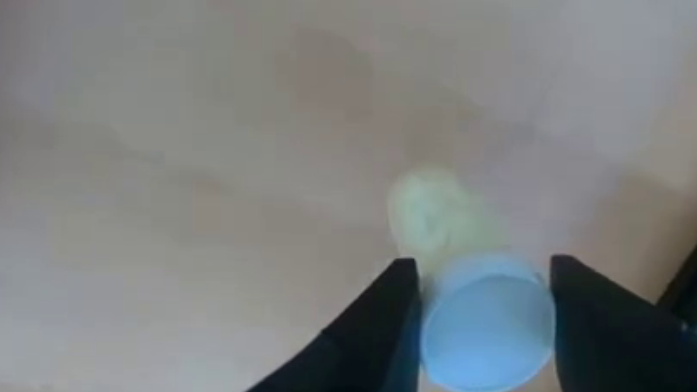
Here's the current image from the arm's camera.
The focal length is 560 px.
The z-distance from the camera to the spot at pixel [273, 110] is 15.1 cm.
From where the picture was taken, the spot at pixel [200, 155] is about 15.8 cm away.
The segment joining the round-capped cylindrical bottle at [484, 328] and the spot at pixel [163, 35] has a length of 10.4 cm.
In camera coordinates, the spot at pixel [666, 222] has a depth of 16.2 cm.
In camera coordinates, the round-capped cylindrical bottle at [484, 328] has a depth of 9.5 cm.
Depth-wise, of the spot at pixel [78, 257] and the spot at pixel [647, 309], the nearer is the spot at pixel [647, 309].
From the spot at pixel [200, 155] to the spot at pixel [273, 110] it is 2.4 cm.
